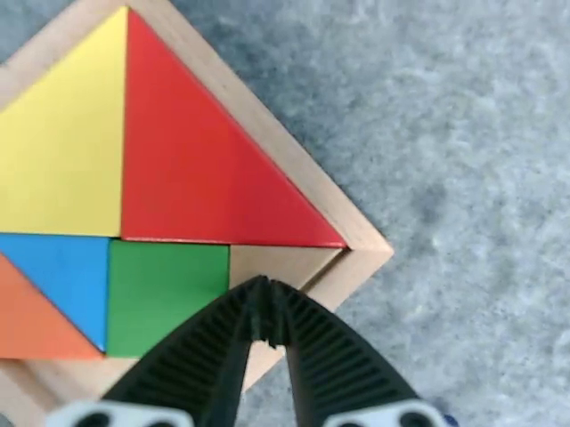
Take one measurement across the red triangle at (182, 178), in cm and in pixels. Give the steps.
Physical size ≈ 4.7 cm
Edges: (122, 234), (239, 127)
Size in pixels = √((239 − 122)² + (234 − 127)²) = 159 px
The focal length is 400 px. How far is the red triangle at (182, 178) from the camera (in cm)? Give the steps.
Distance = focal length × physical size ÷ size in pixels = 400 × 4.7 ÷ 159 = 11.8 cm
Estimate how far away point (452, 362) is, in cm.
13.6
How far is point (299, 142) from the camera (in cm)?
13.2
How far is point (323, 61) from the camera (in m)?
0.131
